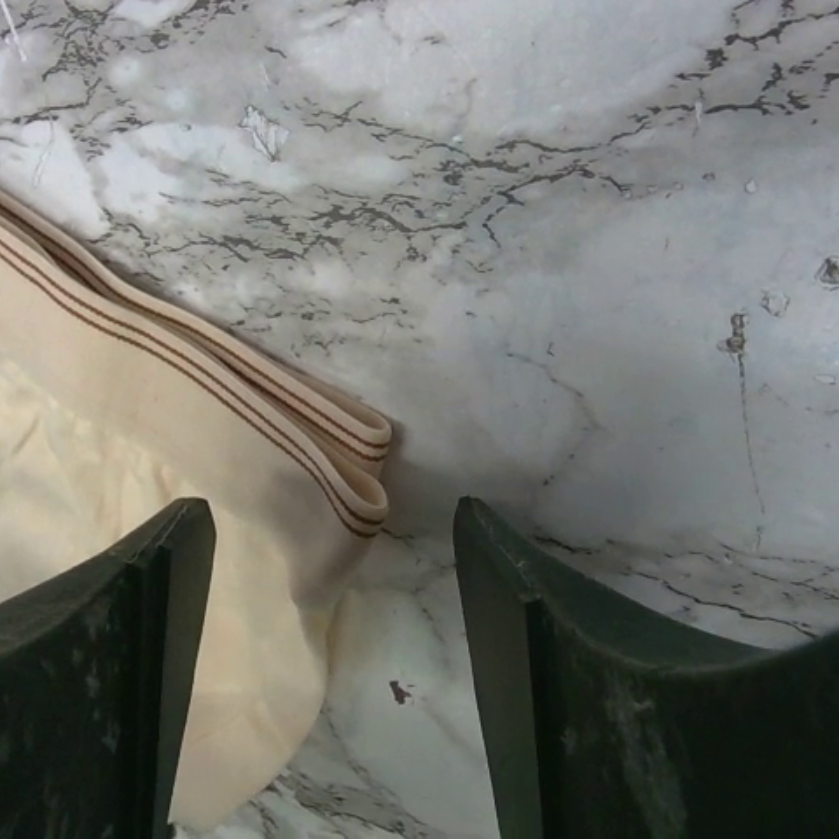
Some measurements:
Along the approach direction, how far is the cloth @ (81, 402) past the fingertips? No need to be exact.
Approximately 5 centimetres.

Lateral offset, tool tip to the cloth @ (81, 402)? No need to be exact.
7 centimetres left.

